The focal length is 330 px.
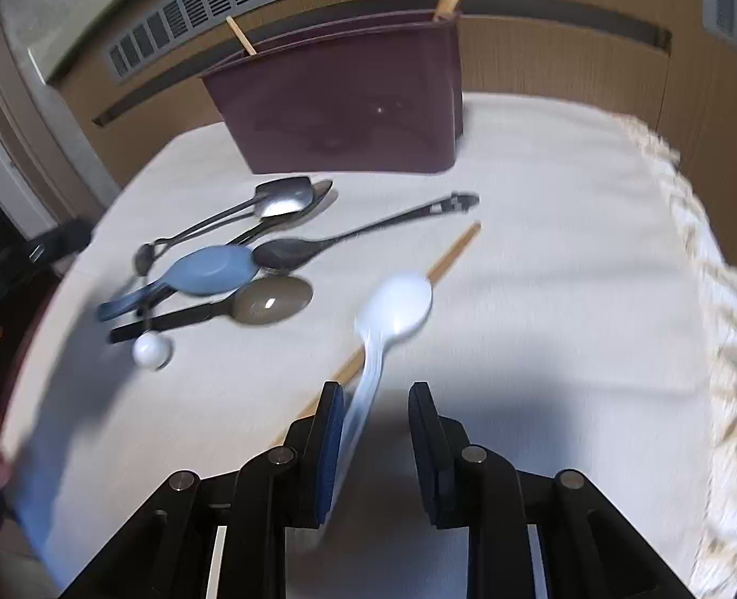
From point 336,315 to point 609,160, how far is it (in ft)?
0.74

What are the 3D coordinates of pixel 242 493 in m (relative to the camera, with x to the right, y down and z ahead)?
(-0.029, 0.044, 0.062)

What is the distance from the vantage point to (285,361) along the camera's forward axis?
146mm

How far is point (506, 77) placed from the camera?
10.07 inches

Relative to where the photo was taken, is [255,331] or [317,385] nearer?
[317,385]

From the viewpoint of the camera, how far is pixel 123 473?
12.4 centimetres

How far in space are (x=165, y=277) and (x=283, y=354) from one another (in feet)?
0.34

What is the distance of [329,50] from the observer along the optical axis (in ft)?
0.49

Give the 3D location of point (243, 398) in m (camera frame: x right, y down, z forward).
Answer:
(-0.057, 0.045, 0.139)

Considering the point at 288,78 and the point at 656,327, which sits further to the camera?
the point at 288,78

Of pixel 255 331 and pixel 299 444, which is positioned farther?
pixel 255 331

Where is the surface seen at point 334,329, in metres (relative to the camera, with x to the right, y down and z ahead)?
(-0.015, 0.014, 0.150)

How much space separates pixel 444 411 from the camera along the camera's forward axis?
117 mm

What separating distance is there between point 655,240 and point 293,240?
8.45 inches

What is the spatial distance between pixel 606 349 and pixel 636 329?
2.1cm

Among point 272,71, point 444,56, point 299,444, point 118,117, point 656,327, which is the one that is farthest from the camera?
point 118,117

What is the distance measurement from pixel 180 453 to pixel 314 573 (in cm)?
8.4

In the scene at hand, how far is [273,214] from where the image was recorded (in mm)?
204

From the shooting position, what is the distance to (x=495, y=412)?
112 mm

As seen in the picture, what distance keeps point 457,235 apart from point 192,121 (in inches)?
17.33

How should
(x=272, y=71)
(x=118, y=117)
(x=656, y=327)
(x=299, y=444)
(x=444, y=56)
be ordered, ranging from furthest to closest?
(x=118, y=117), (x=272, y=71), (x=444, y=56), (x=656, y=327), (x=299, y=444)

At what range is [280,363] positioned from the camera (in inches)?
5.73

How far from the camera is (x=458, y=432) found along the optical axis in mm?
86
